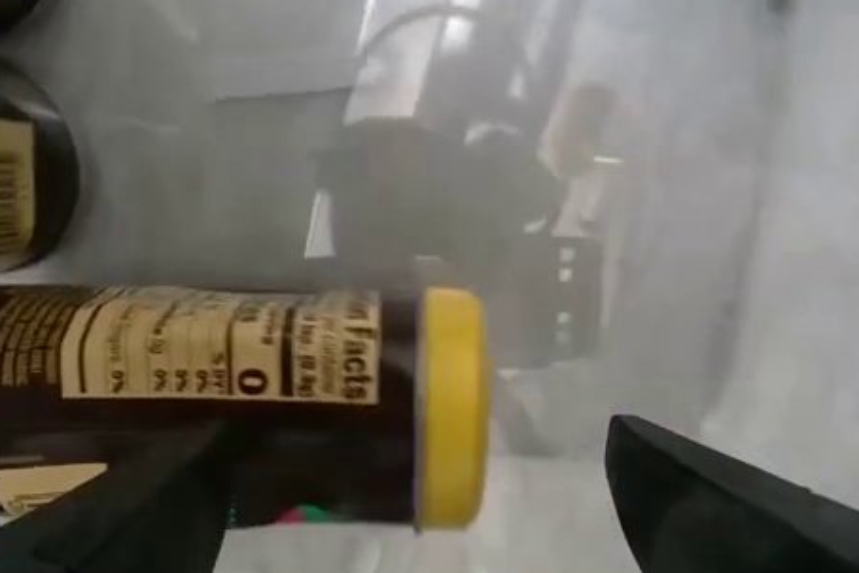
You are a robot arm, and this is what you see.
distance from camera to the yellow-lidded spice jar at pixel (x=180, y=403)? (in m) Around 0.110 m.
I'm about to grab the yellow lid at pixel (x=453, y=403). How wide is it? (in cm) 1.3 cm or so.
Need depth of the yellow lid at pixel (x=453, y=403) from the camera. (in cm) Roughly 10.8 cm from the viewpoint.
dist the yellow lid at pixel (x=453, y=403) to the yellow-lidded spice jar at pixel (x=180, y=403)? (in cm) I'd say 4.9 cm.
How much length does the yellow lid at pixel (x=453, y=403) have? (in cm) It comes to about 4.5 cm.
